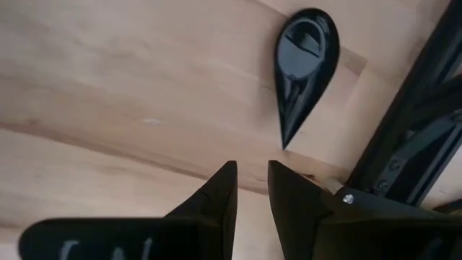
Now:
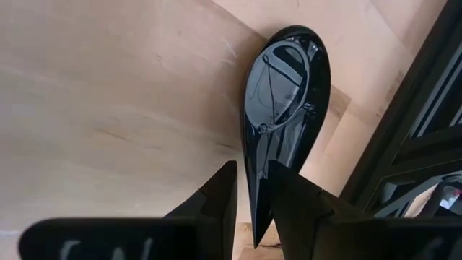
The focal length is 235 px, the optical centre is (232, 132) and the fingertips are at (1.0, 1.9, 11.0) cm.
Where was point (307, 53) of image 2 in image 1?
[321, 26]
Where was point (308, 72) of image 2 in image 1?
[322, 38]
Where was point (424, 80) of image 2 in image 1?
[443, 42]
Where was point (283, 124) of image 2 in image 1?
[306, 75]
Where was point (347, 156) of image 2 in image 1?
[372, 108]
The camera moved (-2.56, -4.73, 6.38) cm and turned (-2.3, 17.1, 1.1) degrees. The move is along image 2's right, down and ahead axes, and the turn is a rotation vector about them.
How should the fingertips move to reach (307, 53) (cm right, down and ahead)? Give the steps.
Same point in image 1: (321, 26)
Lens distortion: small
With the camera's turn undone = (321, 26) rotated by (2.3, -17.1, -1.1) degrees = (246, 21)
Disparity in x = 246 - 307 = -61 px
Pixels from centre = 246 - 232 = 14 px
Depth = (focal length * move right - pixels from centre * move ahead) / disparity = (235 * (-2.56) - 14 * 6.38) / (-61) = (-601.6 - 89.32) / (-61) = -690.92 / (-61) = 11.3 cm
Right of the camera = (x - centre x) * depth / focal length = (307 - 232) * 11.3 / 235 = 3.6 cm
Down from the camera = (y - centre y) * depth / focal length = (53 - 132) * 11.3 / 235 = -3.8 cm
From the fingertips = (right, down, depth) - fingertips = (3.6, -3.8, 11.3) - (1.0, 1.9, 11.0) = (2.6, -5.7, 0.3) cm
Between the fingers? no
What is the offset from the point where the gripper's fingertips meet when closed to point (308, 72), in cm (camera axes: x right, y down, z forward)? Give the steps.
Same point in image 1: (322, 38)
Lens distortion: small
With the camera's turn undone = (322, 38) rotated by (2.3, -17.1, -1.1) degrees = (247, 32)
Disparity in x = 247 - 308 = -61 px
Pixels from centre = 247 - 232 = 15 px
Depth = (focal length * move right - pixels from centre * move ahead) / disparity = (235 * (-2.56) - 15 * 6.38) / (-61) = (-601.6 - 95.7) / (-61) = -697.3 / (-61) = 11.4 cm
Right of the camera = (x - centre x) * depth / focal length = (308 - 232) * 11.4 / 235 = 3.7 cm
Down from the camera = (y - centre y) * depth / focal length = (72 - 132) * 11.4 / 235 = -2.9 cm
From the fingertips = (right, down, depth) - fingertips = (3.7, -2.9, 11.4) - (1.0, 1.9, 11.0) = (2.7, -4.8, 0.4) cm
Between the fingers? no
